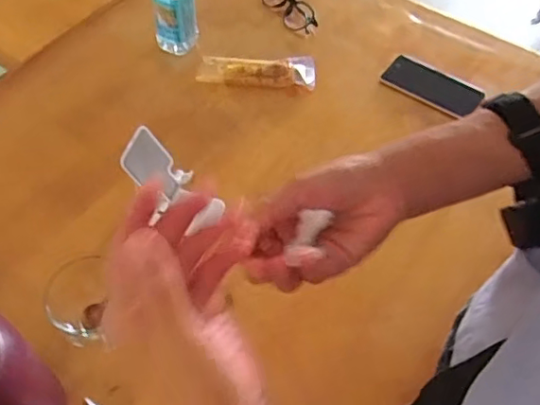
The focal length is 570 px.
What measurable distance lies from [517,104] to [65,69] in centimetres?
72.6

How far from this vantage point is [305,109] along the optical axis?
91.8cm

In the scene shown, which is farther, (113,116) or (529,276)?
(113,116)

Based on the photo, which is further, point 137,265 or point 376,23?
point 376,23

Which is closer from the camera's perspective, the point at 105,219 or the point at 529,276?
the point at 529,276

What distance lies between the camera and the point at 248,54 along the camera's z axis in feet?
3.247

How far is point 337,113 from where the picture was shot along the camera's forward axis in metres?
0.918

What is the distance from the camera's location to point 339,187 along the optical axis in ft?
1.349

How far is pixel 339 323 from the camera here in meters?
0.692

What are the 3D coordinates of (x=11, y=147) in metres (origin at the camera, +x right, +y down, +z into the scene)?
(-0.386, -0.083, 0.848)

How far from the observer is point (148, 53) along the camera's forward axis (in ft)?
3.166

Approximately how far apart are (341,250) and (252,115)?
20.49 inches

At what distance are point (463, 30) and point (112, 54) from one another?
0.635 m

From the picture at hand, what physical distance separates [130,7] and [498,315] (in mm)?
850

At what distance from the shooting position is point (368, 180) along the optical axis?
41.1cm

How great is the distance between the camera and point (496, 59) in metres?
1.005

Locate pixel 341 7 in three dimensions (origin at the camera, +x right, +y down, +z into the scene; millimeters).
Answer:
(132, -360, 1059)

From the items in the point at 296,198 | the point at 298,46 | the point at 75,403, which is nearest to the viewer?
the point at 296,198

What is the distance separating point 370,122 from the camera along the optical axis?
0.909 meters

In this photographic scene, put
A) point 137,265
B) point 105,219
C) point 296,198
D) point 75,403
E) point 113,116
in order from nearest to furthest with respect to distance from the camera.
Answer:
point 137,265 < point 296,198 < point 75,403 < point 105,219 < point 113,116

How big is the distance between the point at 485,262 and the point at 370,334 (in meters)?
0.166

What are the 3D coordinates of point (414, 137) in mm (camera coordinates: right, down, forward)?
(108, -48, 430)

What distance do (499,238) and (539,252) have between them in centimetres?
29.1
